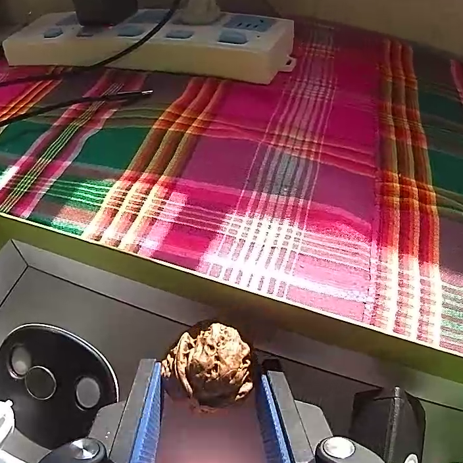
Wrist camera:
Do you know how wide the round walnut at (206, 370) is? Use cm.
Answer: Approx. 2.6 centimeters
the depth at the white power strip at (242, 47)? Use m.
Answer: Approx. 0.237 meters
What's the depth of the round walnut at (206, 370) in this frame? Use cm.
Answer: Approx. 10.7 centimeters
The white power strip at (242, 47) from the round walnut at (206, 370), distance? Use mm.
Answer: Approx. 219 millimeters
